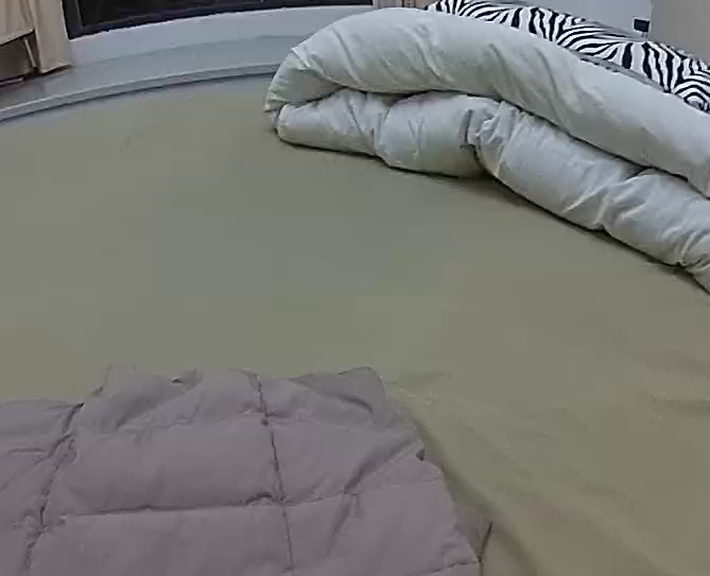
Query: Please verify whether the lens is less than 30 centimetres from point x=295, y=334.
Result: No.
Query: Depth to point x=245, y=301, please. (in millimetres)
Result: Measured from the camera, point x=245, y=301 is 658 millimetres away.
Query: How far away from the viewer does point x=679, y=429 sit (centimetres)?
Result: Point x=679, y=429 lies at roughly 47.4 centimetres from the camera.
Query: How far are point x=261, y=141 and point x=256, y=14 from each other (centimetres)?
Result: The distance from point x=261, y=141 to point x=256, y=14 is 205.9 centimetres.
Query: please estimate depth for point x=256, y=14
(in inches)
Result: Looking through the camera, point x=256, y=14 is about 114.9 inches away.
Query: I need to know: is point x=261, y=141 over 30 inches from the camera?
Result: Yes.
